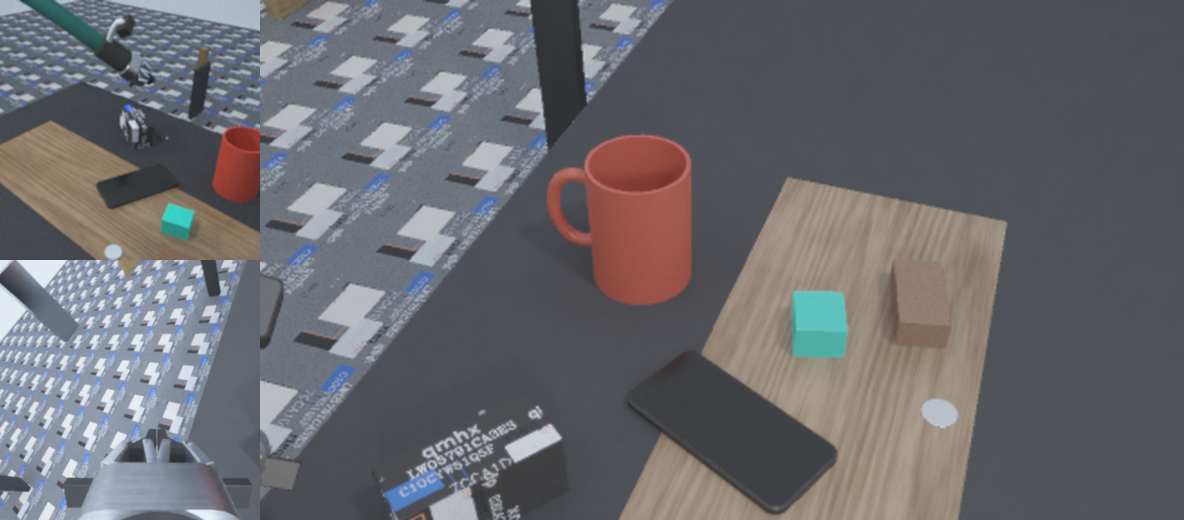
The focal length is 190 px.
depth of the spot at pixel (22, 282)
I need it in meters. I'd say 2.01 metres.
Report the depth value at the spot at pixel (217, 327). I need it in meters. Roughly 1.34 metres from the viewpoint.
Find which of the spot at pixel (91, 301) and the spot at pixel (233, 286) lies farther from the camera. Looks like the spot at pixel (91, 301).
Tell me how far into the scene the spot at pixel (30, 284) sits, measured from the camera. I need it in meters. About 2.06 metres.
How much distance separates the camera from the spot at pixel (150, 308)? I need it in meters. Looks like 1.90 metres.
